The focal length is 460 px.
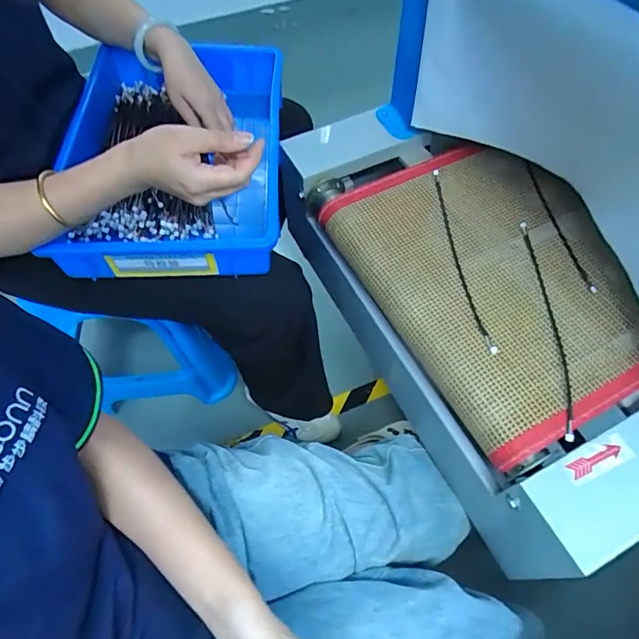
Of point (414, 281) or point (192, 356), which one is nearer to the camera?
point (414, 281)

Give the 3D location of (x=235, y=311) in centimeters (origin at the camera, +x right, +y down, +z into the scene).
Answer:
(-11.5, -1.1, 62.5)

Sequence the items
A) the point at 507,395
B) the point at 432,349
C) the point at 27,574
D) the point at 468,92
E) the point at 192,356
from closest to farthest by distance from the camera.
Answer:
the point at 27,574 → the point at 507,395 → the point at 432,349 → the point at 468,92 → the point at 192,356

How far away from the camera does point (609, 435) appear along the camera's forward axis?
1.445ft

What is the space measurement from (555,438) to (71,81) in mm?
792

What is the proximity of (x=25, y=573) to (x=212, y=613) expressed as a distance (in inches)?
4.85

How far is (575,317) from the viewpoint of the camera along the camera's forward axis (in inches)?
20.85

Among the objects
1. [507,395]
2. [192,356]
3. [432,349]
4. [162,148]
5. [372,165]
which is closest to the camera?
[162,148]

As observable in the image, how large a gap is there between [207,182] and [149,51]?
0.39 meters

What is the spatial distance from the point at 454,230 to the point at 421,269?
9.2 cm

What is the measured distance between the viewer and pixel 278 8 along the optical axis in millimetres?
2245

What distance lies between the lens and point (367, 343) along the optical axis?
0.72 m

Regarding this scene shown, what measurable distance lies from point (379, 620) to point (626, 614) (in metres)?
0.76

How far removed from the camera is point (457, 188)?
0.64 metres

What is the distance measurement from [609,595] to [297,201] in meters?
1.00

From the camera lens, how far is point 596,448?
1.432ft

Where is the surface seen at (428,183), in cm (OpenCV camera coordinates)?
(15.3, -19.2, 64.2)

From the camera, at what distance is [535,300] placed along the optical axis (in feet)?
1.77

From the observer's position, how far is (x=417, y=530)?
54.2 centimetres

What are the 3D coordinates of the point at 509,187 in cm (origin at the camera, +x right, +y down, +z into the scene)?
(25.9, -18.0, 62.0)

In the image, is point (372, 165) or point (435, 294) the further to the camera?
point (372, 165)

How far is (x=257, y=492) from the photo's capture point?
1.625 ft

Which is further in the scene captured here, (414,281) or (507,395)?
(414,281)
